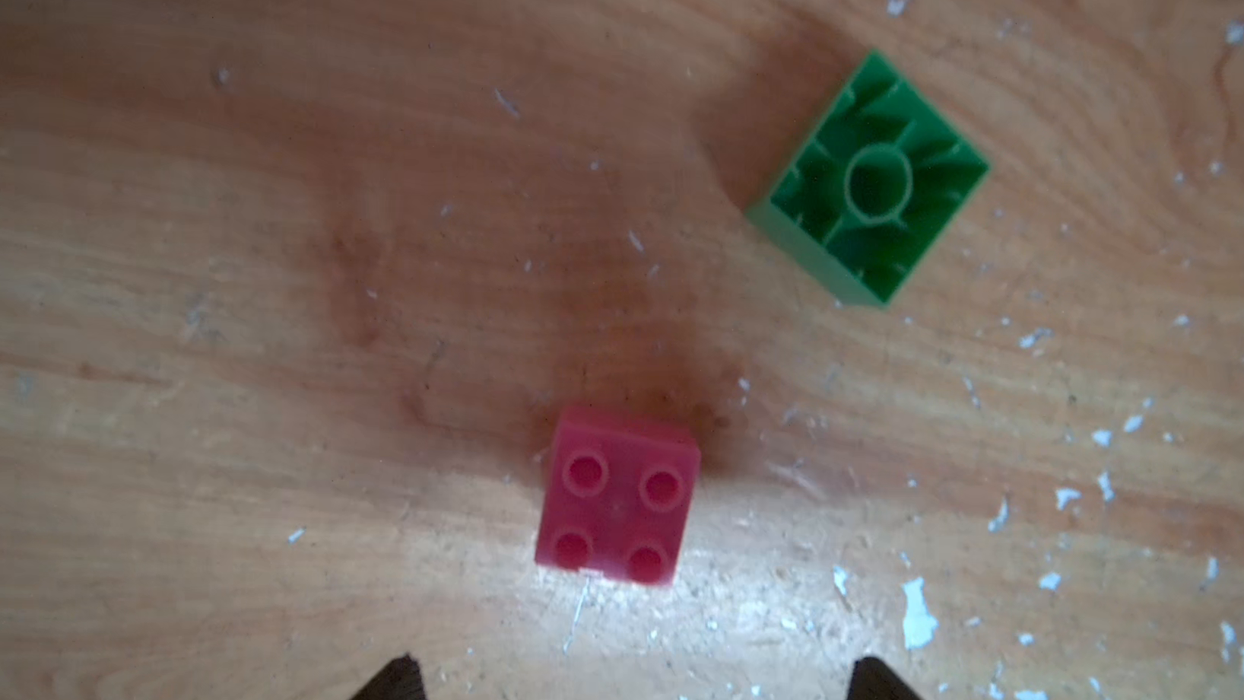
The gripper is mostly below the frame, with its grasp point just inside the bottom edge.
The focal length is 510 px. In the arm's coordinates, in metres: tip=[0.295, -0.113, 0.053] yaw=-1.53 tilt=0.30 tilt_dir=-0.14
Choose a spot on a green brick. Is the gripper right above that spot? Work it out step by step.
Green brick: pixel (883, 171)
Where the gripper would land: (623, 570)
Gap right in the picture ≈ 0.052 m
Gap up in the picture ≈ 0.089 m
Picture right, in the arm's axes = (cos(yaw), sin(yaw)) = (cos(-1.53), sin(-1.53)) = (0.041, -0.999)
Picture up, in the arm's axes = (-sin(yaw), cos(yaw)) = (0.999, 0.041)
Move = gap right * picture right + gap up * picture up = 0.052 * (0.041, -0.999) + 0.089 * (0.999, 0.041) = (0.091, -0.048) m
Target = tip + move = (0.295, -0.113) + (0.091, -0.048) = (0.386, -0.161) m
Length of the move = sqrt(0.091^2 + (-0.048)^2) = 0.103 m
Lined up (within 0.02 m)? 0.103 >= 0.02, so no
